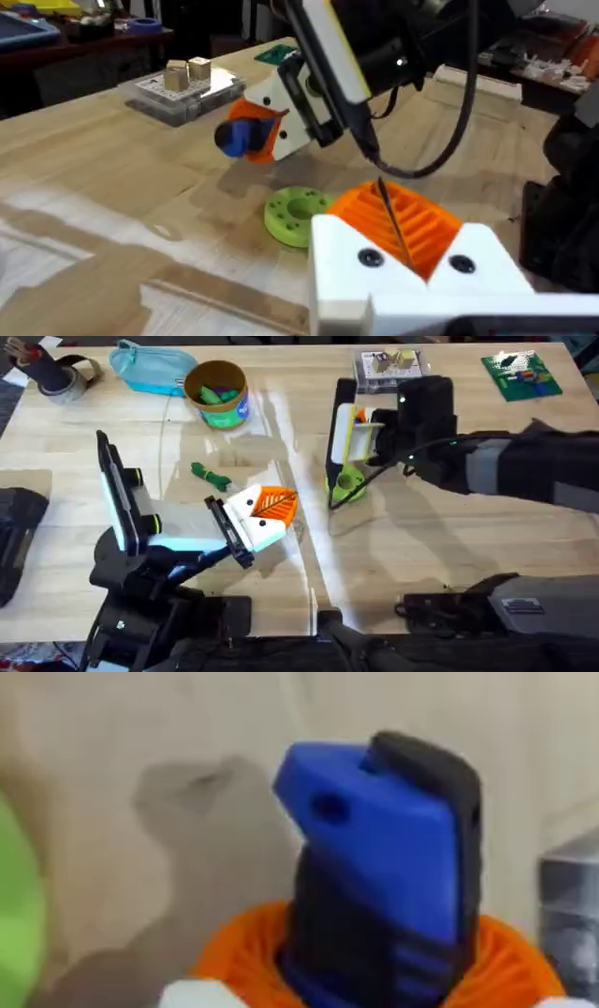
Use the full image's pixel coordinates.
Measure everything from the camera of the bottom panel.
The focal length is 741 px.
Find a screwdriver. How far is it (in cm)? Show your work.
Position in the image: (375, 916)
Opposite edges: (284, 938), (474, 938)
Size in the image = 474 - 284 = 190 px
Real size ~ 4.2 cm
Depth = focal length * real size / size in the image = 741 * 4.2 / 190 = 16.4 cm
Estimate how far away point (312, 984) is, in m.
0.163
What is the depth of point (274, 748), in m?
0.227
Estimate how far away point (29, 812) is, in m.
0.177
